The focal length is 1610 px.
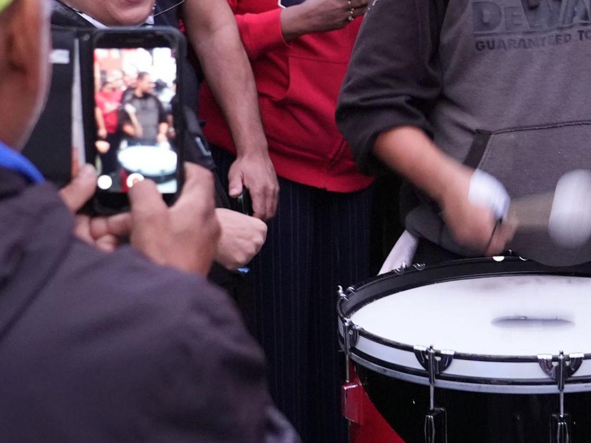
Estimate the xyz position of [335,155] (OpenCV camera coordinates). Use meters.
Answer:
(0.12, -0.19, 4.76)

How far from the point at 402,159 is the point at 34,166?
187 cm

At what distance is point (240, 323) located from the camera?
1.41 m

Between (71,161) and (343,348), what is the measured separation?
4.57 ft

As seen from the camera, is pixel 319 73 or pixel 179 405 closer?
pixel 179 405

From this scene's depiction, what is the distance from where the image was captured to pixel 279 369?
4737 millimetres

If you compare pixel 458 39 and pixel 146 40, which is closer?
pixel 146 40

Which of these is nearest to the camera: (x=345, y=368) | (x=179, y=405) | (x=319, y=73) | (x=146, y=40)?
(x=179, y=405)

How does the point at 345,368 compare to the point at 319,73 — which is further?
the point at 319,73

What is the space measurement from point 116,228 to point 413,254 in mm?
2086

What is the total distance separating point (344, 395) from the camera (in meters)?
3.39

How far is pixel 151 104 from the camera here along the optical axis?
206cm

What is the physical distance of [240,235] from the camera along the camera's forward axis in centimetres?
245

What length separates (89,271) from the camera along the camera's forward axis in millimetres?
1392

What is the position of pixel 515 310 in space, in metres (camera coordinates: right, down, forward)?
(0.46, 0.19, 3.34)

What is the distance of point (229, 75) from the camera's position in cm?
459

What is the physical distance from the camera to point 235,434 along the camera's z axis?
1377mm

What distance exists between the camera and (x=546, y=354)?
9.80 ft

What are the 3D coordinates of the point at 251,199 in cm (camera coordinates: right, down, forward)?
(-12, -6, 462)

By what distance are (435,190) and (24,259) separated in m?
2.37

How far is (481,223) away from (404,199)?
735mm

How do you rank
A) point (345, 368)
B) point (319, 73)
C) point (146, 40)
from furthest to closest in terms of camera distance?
point (319, 73) → point (345, 368) → point (146, 40)

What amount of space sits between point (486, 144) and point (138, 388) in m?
2.60
